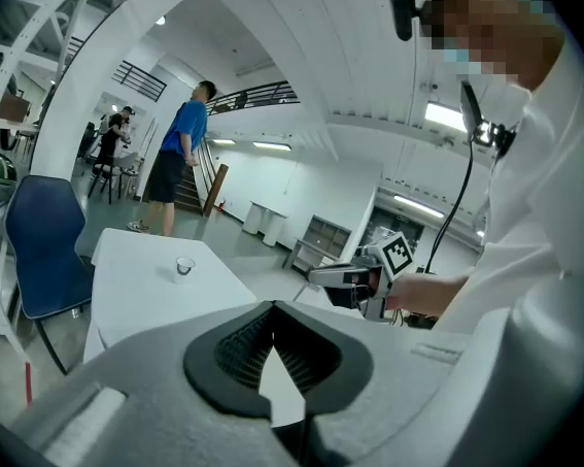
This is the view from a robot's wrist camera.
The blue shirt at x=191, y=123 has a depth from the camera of 3.1 feet.
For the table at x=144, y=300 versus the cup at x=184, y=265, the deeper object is the cup.
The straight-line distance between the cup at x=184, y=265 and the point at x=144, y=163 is 10.1 feet.
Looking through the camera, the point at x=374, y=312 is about 0.8 feet away.
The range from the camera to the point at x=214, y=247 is 6.7 feet.
